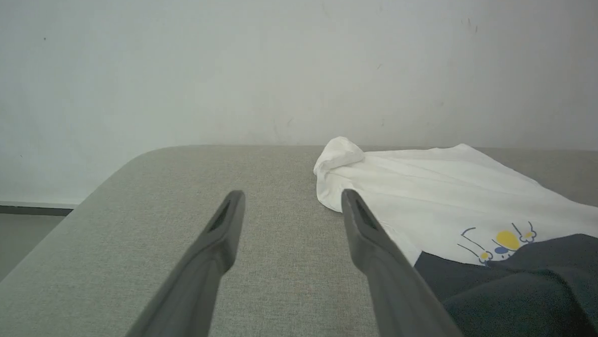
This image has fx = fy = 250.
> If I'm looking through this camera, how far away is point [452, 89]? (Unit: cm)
53.7
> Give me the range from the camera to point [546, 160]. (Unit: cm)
41.6
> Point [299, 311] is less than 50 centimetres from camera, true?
yes
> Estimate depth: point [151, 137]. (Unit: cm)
68.6
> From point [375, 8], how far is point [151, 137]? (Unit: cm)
64.3
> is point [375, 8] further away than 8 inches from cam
yes
